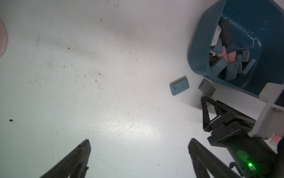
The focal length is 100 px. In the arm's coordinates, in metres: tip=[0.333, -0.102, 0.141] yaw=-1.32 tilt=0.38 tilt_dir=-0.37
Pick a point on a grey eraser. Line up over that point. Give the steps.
Grey eraser: pixel (206, 89)
Spot straight below the gripper: (127, 102)
Error right in the image ≈ 0.206 m
Error up in the image ≈ 0.021 m
Image right, in the arm's axes = (cos(yaw), sin(yaw)) = (cos(-1.32), sin(-1.32)) = (0.248, -0.969)
Image up, in the arm's axes = (-sin(yaw), cos(yaw)) = (0.969, 0.248)
Move = error right × image right + error up × image up = 0.206 × (0.248, -0.969) + 0.021 × (0.969, 0.248) = (0.071, -0.194) m
Target = tip + move = (0.333, -0.102) + (0.071, -0.194) = (0.404, -0.296) m
Length of the move = √(0.071² + (-0.194)²) = 0.207 m
Already lined up (within 0.02 m)? 0.207 ≥ 0.02, so no
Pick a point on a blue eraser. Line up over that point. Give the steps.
Blue eraser: pixel (179, 86)
Spot straight below the gripper: (127, 102)
Error right in the image ≈ 0.122 m
Error up in the image ≈ 0.031 m
Image right, in the arm's axes = (cos(yaw), sin(yaw)) = (cos(-1.32), sin(-1.32)) = (0.248, -0.969)
Image up, in the arm's axes = (-sin(yaw), cos(yaw)) = (0.969, 0.248)
Move = error right × image right + error up × image up = 0.122 × (0.248, -0.969) + 0.031 × (0.969, 0.248) = (0.060, -0.111) m
Target = tip + move = (0.333, -0.102) + (0.060, -0.111) = (0.393, -0.213) m
Length of the move = √(0.060² + (-0.111)²) = 0.126 m
Already lined up (within 0.02 m)? 0.126 ≥ 0.02, so no
